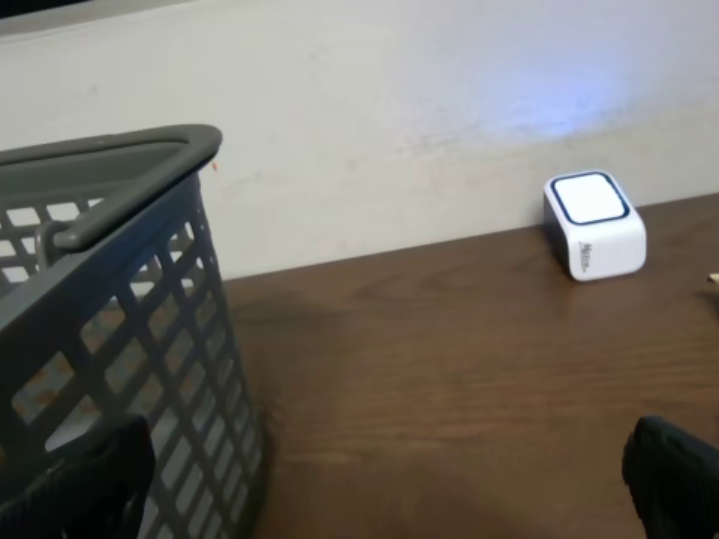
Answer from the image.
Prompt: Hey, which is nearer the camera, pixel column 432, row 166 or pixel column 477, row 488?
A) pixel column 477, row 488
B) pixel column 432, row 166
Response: A)

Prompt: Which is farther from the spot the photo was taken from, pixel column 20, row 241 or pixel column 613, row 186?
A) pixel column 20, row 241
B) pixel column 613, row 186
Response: B)

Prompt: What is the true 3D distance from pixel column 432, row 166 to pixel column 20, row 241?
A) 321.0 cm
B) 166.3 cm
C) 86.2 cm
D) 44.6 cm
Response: D)

